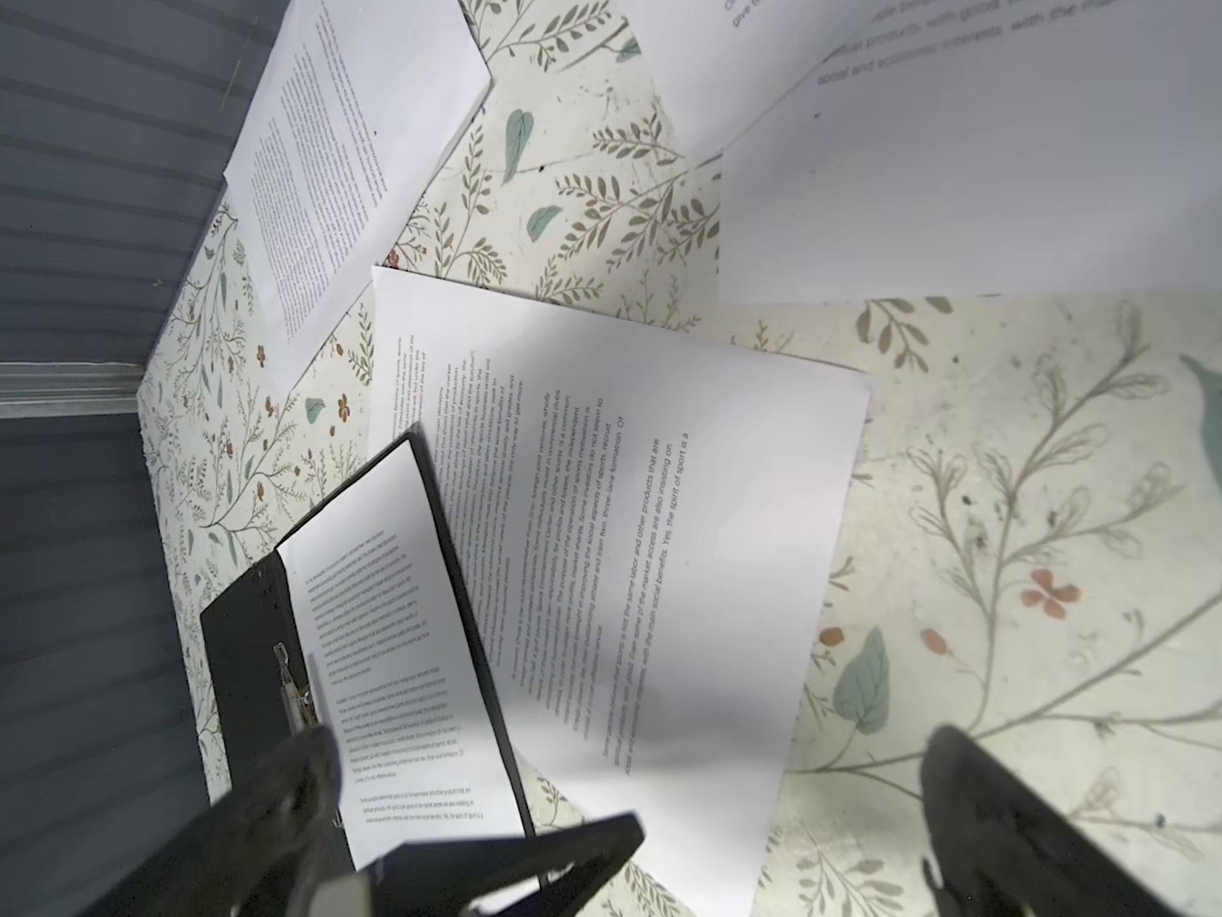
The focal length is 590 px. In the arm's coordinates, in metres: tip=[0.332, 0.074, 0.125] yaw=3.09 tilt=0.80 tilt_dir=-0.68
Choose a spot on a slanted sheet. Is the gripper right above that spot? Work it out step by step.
Slanted sheet: pixel (642, 532)
Where the gripper would land: (862, 585)
Gap right in the image ≈ -0.088 m
Gap up in the image ≈ 0.005 m
Image right, in the arm's axes = (cos(yaw), sin(yaw)) = (cos(3.09), sin(3.09)) = (-0.999, 0.052)
Image up, in the arm's axes = (-sin(yaw), cos(yaw)) = (-0.052, -0.999)
Move = gap right × image right + gap up × image up = -0.088 × (-0.999, 0.052) + 0.005 × (-0.052, -0.999) = (0.088, -0.010) m
Goal = tip + move = (0.332, 0.074) + (0.088, -0.010) = (0.420, 0.064) m
Distance to move = √(0.088² + (-0.010)²) = 0.089 m
Lined up (within 0.02 m)? 0.089 ≥ 0.02, so no
